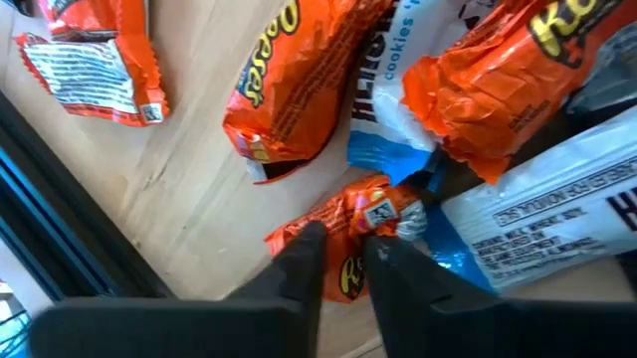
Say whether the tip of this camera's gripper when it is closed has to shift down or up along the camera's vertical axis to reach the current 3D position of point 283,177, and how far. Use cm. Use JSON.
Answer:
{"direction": "up", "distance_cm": 2.1}

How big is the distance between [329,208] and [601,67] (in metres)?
0.075

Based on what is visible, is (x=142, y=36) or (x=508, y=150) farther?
(x=142, y=36)

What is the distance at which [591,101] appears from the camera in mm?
71

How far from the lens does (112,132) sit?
0.533 ft

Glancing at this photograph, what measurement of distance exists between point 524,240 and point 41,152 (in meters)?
0.244

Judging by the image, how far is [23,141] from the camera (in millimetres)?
189

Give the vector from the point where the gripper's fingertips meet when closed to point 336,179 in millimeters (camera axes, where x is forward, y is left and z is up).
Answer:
(8, 4, 20)

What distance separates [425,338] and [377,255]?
0.028m

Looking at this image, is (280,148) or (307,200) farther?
(307,200)

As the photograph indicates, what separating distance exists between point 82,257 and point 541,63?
0.731ft

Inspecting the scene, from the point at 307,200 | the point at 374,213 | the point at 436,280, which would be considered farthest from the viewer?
the point at 307,200

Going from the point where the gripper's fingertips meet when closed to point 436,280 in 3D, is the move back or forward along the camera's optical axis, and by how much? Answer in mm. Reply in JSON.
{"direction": "back", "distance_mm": 43}

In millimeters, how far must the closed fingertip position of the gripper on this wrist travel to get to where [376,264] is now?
21

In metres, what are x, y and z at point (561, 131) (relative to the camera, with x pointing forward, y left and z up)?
(0.079, -0.060, 0.012)

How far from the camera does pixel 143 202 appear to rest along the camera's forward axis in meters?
0.167

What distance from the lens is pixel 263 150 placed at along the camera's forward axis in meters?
0.099

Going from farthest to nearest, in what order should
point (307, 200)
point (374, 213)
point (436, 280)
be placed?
point (307, 200)
point (374, 213)
point (436, 280)

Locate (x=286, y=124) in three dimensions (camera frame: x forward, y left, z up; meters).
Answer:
(0.092, 0.010, 0.016)

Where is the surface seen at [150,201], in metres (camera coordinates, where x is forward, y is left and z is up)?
(0.165, 0.087, -0.010)

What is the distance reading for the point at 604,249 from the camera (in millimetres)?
71

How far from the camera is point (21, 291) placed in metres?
0.273

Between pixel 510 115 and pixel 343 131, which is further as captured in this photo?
pixel 343 131

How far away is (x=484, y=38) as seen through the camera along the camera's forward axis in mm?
70

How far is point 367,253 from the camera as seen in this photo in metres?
0.097

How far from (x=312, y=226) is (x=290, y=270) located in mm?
29

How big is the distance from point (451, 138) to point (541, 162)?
0.020 metres
